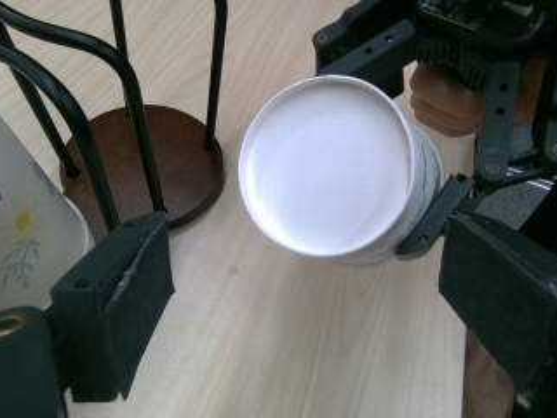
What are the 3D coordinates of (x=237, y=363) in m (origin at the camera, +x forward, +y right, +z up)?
(0.205, -0.022, -0.084)

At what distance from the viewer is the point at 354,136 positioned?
110 millimetres

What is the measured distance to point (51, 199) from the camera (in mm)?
140

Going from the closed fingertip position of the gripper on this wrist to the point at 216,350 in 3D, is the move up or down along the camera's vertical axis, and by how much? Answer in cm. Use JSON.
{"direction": "down", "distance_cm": 7.0}

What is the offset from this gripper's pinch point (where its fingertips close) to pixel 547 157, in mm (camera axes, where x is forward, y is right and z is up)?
(21, 88, 26)

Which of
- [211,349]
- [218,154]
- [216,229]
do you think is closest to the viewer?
[211,349]

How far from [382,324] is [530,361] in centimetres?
17.0

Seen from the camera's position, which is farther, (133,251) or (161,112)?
(161,112)

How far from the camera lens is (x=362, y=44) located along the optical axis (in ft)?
0.597

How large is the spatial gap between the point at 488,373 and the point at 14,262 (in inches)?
12.11

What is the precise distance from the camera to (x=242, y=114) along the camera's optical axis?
12.27 inches

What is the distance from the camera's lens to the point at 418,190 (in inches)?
4.39

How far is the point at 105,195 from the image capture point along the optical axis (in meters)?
0.159

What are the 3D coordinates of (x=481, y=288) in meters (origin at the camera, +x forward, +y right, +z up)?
(0.081, 0.043, -0.017)

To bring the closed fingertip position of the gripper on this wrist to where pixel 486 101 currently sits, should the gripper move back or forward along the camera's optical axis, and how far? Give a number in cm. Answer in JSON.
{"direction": "forward", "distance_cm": 3.4}

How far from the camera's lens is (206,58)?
0.345m

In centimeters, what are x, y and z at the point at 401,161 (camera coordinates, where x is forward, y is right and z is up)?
(10.4, 3.4, 1.3)

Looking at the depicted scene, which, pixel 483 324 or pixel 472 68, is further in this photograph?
pixel 472 68

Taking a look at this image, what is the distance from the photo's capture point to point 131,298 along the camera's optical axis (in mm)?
72

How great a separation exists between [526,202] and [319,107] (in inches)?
54.43

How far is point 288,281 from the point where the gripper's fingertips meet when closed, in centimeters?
12.8

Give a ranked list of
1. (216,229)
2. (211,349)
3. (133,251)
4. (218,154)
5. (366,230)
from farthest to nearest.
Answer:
1. (218,154)
2. (216,229)
3. (211,349)
4. (366,230)
5. (133,251)

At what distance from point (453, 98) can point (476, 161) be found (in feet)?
0.158

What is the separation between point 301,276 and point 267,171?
13.4 centimetres

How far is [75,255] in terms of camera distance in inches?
6.25

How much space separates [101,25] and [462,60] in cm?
32.2

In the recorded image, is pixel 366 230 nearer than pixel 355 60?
Yes
